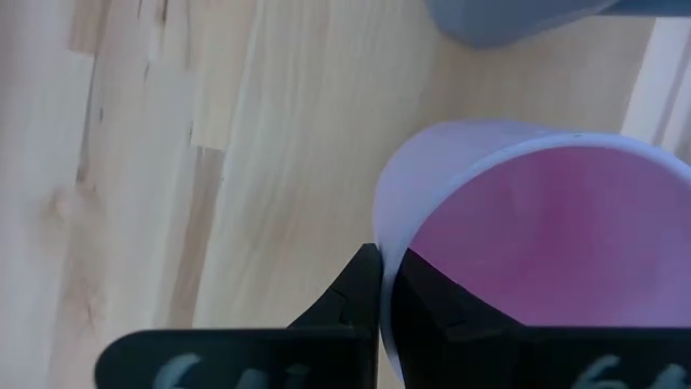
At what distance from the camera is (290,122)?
0.19 metres

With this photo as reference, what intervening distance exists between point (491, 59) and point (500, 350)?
0.18 m

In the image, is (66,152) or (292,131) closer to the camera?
(292,131)

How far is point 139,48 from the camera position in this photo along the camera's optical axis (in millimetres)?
312

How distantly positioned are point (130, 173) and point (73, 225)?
7.3 cm

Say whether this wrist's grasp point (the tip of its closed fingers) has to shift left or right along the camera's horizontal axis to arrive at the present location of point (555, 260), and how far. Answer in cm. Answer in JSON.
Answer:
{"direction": "right", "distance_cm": 7.6}

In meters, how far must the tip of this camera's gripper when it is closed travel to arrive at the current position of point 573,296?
0.09

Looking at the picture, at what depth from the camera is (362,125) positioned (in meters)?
0.19

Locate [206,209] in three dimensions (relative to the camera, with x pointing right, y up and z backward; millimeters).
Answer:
(-135, -10, -331)

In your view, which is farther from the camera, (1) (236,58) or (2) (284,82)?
(1) (236,58)

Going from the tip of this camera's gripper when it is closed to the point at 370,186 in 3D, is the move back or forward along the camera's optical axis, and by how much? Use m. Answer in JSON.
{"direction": "forward", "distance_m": 0.079}

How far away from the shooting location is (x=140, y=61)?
0.31 m

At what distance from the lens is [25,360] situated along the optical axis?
1.100ft

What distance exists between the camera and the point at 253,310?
0.635 feet

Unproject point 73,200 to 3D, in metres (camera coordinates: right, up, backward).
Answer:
(-0.256, -0.002, -0.323)

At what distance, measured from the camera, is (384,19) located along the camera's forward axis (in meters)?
0.18

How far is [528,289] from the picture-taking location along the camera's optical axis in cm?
14.6

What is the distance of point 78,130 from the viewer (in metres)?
0.32

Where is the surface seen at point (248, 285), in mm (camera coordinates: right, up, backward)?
(-55, -48, -192)

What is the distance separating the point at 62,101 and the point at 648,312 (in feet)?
1.41

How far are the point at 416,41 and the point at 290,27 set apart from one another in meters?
0.07

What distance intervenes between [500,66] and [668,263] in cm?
11.8

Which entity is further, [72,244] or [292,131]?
[72,244]

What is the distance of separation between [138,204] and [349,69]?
25.5 cm

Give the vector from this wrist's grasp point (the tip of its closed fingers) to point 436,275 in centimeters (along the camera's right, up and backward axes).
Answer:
(1.0, 0.1, 2.9)

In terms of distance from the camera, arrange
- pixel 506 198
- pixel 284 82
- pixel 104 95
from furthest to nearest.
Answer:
pixel 104 95 → pixel 284 82 → pixel 506 198

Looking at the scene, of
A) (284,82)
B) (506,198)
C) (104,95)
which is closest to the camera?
(506,198)
